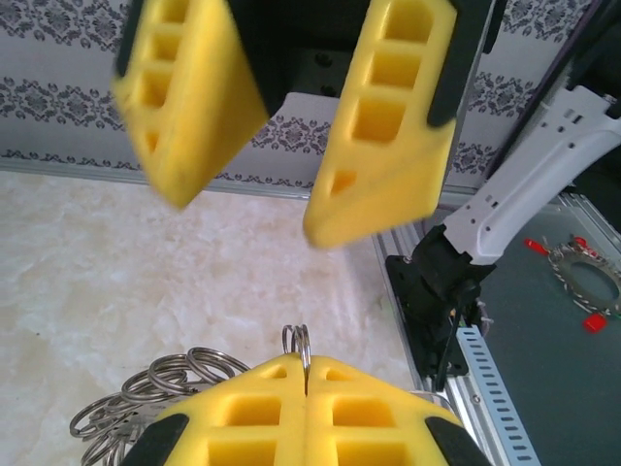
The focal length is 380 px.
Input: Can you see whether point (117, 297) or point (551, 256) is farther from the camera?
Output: Point (551, 256).
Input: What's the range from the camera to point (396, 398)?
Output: 7.1 cm.
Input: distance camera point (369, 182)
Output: 8.3 cm.
